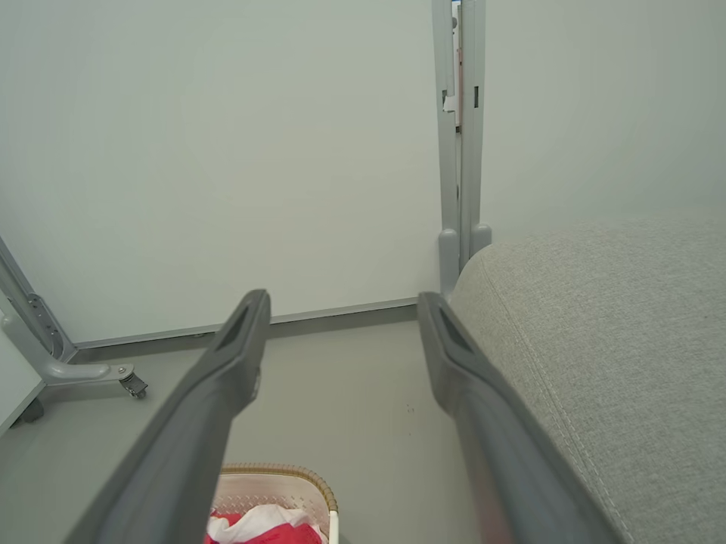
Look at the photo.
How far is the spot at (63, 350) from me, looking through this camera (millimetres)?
Estimated at 849 mm.
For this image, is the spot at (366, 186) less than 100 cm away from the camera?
yes
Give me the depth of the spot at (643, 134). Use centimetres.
That's 71.1 cm.
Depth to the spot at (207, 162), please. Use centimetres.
68.5 cm, roughly.
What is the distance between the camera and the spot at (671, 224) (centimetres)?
About 42.8 cm from the camera.
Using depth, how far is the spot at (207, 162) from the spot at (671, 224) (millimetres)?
My estimate is 706 mm.
